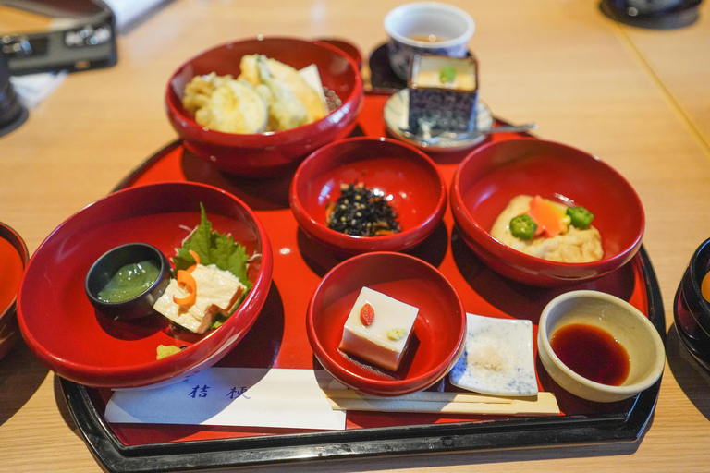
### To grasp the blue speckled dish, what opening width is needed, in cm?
5.8 cm

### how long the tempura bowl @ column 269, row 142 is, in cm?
15.5 cm

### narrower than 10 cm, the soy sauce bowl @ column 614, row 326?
yes

